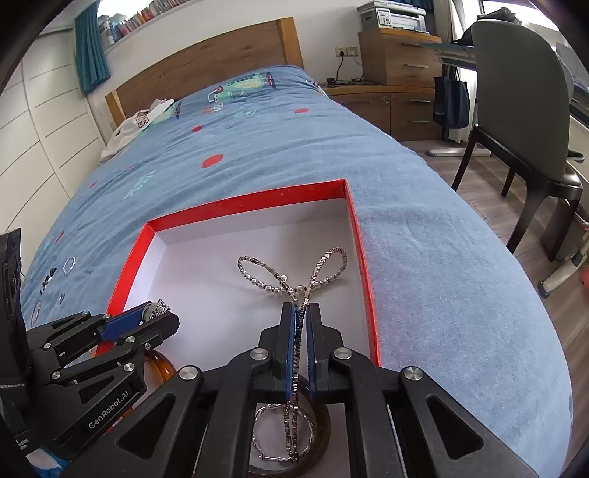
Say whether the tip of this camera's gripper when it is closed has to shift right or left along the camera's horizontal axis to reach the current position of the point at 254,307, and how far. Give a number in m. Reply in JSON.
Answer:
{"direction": "left", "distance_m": 0.033}

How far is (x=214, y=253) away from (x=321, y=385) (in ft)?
0.530

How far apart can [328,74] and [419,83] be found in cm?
65.8

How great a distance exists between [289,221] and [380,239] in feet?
0.251

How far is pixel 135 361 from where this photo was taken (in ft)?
0.286

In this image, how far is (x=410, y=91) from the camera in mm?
1079

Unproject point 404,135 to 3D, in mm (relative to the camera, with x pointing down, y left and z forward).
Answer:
(-807, -730, 1319)

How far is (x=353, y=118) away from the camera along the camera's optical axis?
1.475ft

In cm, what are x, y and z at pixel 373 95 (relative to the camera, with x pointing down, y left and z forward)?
(-96.9, -45.7, 112.3)

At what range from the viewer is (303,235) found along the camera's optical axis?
18.3 centimetres

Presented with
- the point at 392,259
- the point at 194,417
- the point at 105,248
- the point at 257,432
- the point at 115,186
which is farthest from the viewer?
the point at 115,186

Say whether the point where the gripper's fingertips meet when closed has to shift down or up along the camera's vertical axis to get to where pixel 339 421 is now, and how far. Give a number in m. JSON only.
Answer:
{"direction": "down", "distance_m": 0.055}

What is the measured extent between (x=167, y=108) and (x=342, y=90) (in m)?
1.078

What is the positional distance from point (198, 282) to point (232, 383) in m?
0.136

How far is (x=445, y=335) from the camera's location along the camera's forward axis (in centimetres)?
11.4

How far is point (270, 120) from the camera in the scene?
0.495 metres

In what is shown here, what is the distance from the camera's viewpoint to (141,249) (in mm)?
185

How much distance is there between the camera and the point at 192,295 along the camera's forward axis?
172 mm

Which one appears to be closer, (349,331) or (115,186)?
(349,331)

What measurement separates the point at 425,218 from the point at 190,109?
50.57 inches

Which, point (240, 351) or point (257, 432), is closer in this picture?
point (257, 432)

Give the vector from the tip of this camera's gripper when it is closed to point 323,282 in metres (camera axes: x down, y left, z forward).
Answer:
(-0.015, -0.015, 0.024)

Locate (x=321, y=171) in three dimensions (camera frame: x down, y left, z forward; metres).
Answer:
(-0.093, -0.025, 0.254)

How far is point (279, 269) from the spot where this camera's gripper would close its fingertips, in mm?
51

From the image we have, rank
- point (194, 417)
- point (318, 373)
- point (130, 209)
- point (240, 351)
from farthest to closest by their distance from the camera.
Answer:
point (130, 209), point (240, 351), point (318, 373), point (194, 417)

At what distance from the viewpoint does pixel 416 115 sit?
120.0cm

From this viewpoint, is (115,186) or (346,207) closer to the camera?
(346,207)
